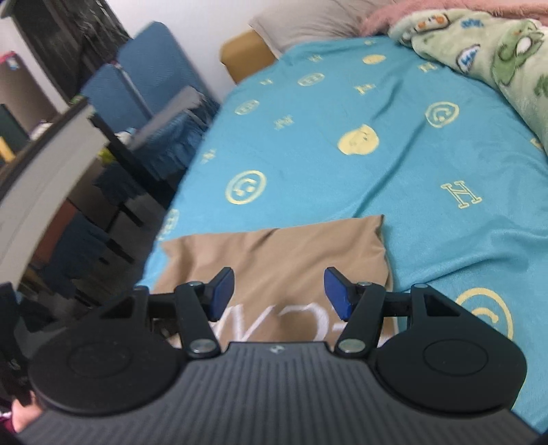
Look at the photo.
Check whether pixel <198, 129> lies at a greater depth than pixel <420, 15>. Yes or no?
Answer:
Yes
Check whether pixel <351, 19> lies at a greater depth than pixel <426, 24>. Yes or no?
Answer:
Yes
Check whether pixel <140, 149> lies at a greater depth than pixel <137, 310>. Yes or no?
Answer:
Yes
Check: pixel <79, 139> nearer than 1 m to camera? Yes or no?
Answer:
Yes
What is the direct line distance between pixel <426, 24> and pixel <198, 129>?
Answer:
About 0.965 m
